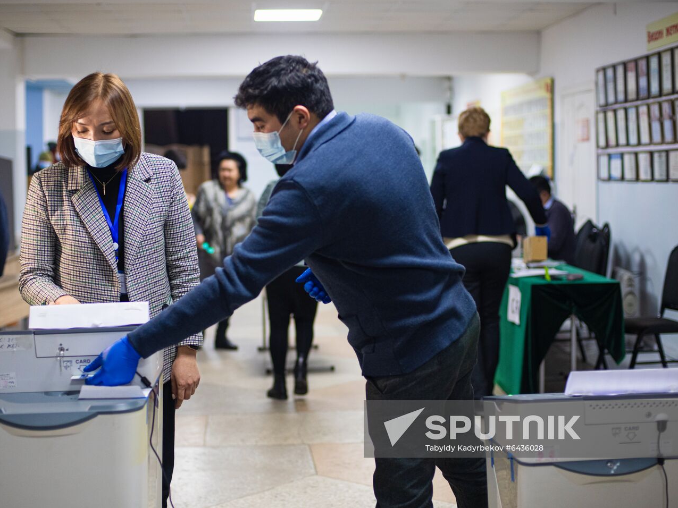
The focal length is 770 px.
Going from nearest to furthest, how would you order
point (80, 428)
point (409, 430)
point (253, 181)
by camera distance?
point (80, 428) < point (409, 430) < point (253, 181)

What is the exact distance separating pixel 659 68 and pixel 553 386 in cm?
266

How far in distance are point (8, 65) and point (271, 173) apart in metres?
4.90

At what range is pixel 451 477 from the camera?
2044 mm

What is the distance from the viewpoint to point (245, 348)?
20.3ft

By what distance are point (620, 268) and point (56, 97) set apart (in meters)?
10.2

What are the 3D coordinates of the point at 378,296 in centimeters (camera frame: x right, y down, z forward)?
(9, 9, 167)

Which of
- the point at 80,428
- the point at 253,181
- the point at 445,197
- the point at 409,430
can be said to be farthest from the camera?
the point at 253,181

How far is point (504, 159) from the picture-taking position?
4033mm

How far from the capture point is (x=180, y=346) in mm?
2001

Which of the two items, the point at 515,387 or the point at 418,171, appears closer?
the point at 418,171

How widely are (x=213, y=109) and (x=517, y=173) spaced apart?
920cm

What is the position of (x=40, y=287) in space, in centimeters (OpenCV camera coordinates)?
(-73, 8, 189)

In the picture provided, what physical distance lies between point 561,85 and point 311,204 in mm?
6890

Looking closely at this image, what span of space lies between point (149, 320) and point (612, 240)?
573cm

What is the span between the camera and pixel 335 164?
157cm

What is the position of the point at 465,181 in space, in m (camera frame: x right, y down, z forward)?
(0.65, -0.37, 4.00)

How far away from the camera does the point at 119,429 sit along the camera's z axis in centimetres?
150

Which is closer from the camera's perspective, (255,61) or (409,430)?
(409,430)

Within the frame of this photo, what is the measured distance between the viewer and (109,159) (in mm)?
1919

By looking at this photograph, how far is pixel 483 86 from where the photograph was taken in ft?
33.8

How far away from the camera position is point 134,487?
1.52 meters

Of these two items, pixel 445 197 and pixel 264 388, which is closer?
pixel 445 197
